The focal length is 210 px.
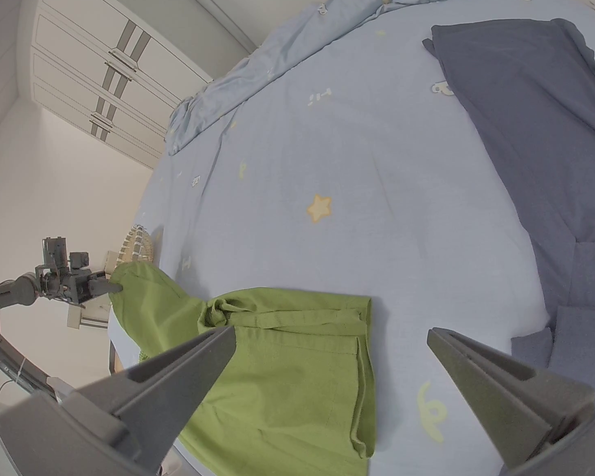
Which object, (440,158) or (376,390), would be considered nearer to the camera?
(376,390)

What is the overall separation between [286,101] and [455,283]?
1.469 feet

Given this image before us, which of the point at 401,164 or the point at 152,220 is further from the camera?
the point at 152,220

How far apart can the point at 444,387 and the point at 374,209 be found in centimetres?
17.2

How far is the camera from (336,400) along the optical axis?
0.154m

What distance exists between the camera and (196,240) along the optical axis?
422mm

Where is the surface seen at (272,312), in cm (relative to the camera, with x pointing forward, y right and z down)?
(21.8, -2.7, 7.8)

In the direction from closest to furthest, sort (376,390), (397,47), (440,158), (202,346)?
(202,346)
(376,390)
(440,158)
(397,47)

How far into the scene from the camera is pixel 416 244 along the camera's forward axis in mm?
167

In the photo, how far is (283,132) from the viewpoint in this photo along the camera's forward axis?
360mm

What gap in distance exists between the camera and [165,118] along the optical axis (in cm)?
134.7

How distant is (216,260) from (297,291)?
192 millimetres

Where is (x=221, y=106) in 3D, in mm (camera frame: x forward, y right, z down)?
(649, -279, -454)

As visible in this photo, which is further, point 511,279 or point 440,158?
point 440,158

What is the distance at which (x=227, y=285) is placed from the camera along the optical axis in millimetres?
309

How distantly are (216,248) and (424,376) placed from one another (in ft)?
1.137

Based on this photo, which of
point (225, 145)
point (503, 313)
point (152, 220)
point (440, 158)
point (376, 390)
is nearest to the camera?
point (503, 313)

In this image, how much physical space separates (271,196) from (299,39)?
1.595ft

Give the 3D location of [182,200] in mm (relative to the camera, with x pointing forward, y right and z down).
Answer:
(568, -332, -102)

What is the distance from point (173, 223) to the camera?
1.798 feet

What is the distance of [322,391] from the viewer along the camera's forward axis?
165 mm

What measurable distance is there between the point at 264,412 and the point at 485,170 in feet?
1.070

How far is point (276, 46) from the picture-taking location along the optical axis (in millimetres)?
481
